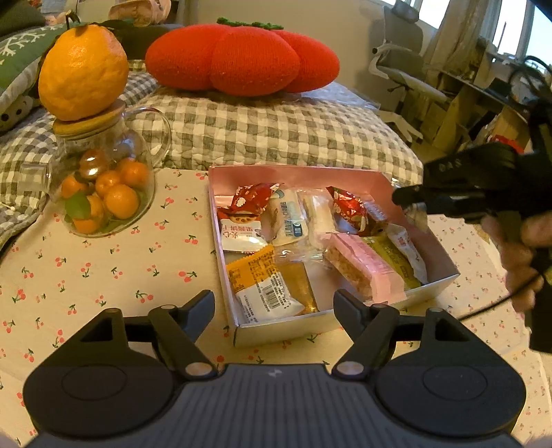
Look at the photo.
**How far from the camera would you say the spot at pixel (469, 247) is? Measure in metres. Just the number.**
0.359

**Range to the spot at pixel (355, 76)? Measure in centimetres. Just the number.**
182.8

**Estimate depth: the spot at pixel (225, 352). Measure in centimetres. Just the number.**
19.0

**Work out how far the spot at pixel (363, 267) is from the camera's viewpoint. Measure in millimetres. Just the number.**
208

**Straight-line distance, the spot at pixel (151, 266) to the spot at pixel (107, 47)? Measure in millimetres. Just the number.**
218

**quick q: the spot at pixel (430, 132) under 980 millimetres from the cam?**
No.

